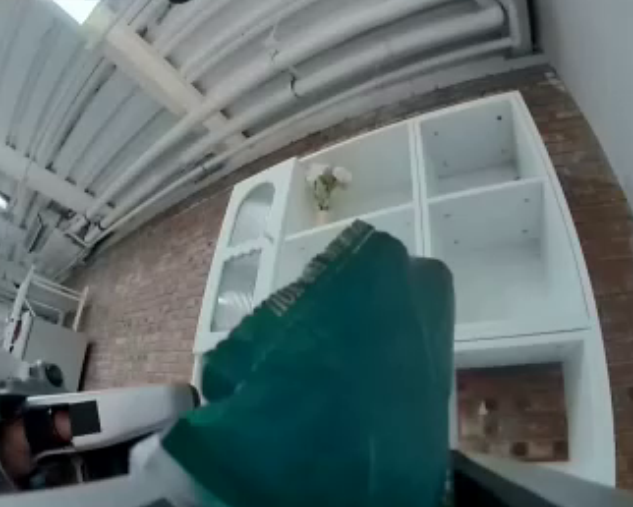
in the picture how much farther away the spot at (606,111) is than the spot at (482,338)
Subtracting the depth of the spot at (482,338) from that of the spot at (606,111) gives 9.4 inches.
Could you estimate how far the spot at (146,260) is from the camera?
Measured from the camera, the spot at (146,260) is 93.5 inches away.
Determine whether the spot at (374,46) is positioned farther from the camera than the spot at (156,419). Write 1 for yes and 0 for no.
1
